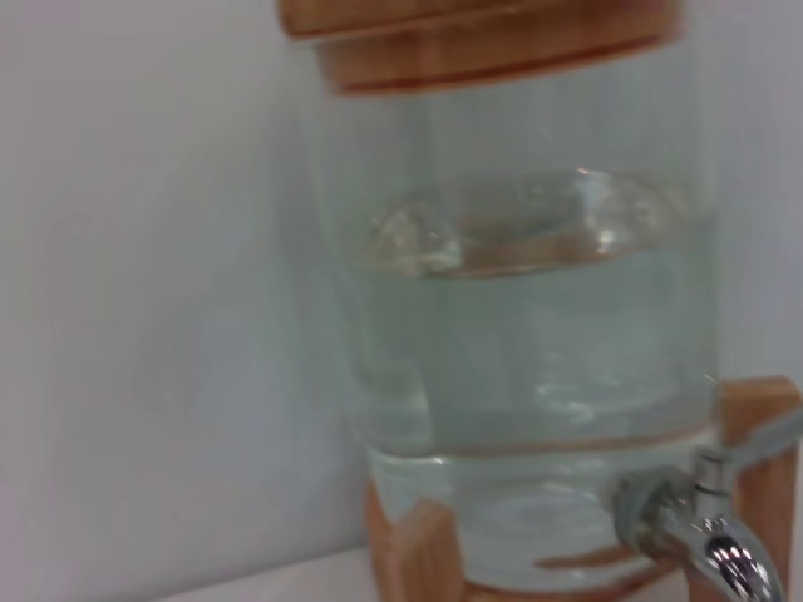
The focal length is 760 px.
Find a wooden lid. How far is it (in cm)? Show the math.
Location: (378, 47)
Edge pixels: (316, 47), (654, 47)
Apparent span = 654 − 316 = 338 px
Actual span ≈ 10.6 cm
Depth = focal length × actual span / apparent span = 760 × 10.6 / 338 = 23.8 cm
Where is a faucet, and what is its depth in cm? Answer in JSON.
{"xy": [673, 513], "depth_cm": 26.0}
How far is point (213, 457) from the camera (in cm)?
44.6
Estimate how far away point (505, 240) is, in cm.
25.1
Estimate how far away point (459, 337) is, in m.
0.266
